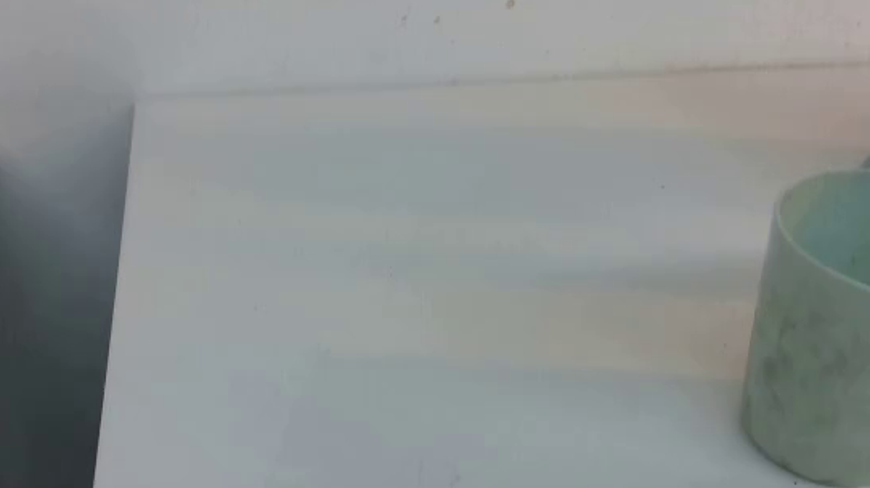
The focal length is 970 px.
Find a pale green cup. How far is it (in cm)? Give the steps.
Location: (816, 350)
Endpoints: (805, 178), (805, 479)
Size in pixels = 479 − 178 = 301 px
Real size ≈ 10.2 cm
Distance from the camera = focal length × real size ÷ size in pixels = 970 × 10.2 ÷ 301 = 32.9 cm
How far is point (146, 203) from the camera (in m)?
0.51
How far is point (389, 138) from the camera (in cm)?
56.7
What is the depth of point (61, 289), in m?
0.70
